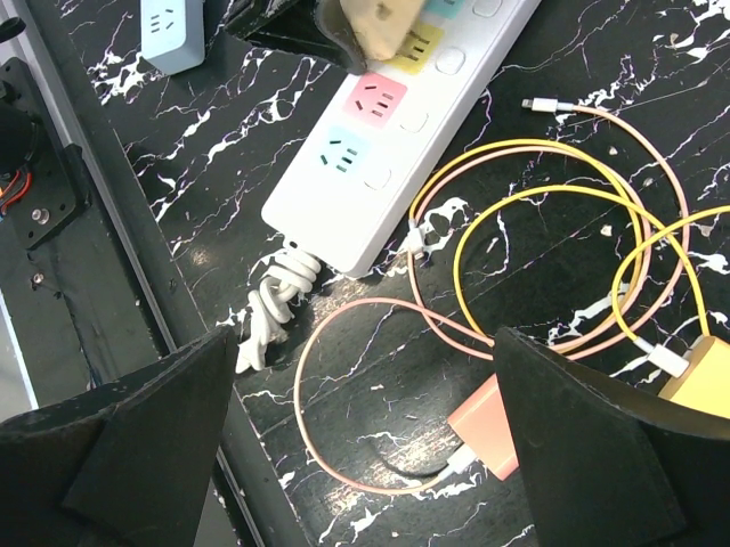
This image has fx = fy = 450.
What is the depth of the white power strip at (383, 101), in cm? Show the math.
Real span ~ 8.0 cm
Endpoints: (347, 78), (449, 143)
Span in pixels = sqrt((449 - 347)**2 + (143 - 78)**2) = 121 px
Distance from the camera = focal length * real span / span in pixels = 450 * 8.0 / 121 = 29.8 cm
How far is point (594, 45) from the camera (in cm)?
27.7
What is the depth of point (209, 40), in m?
0.375
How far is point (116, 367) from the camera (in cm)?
34.5
